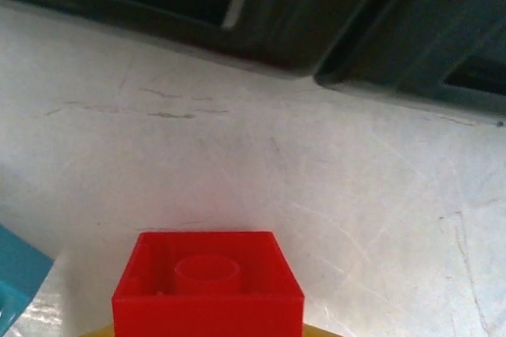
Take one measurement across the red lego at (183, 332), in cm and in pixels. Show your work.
Actual size ≈ 3.1 cm
Opposite edges: (115, 332), (301, 332)
Size in pixels = 301 - 115 = 186 px
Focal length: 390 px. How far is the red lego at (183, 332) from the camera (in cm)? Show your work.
Depth = focal length · actual size / size in pixels = 390 · 3.1 / 186 = 6.5 cm
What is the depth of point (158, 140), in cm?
8.8
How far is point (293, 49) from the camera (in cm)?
5.4
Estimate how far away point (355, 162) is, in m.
0.10
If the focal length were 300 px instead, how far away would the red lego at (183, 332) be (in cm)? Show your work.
Depth = focal length · actual size / size in pixels = 300 · 3.1 / 186 = 5.0 cm
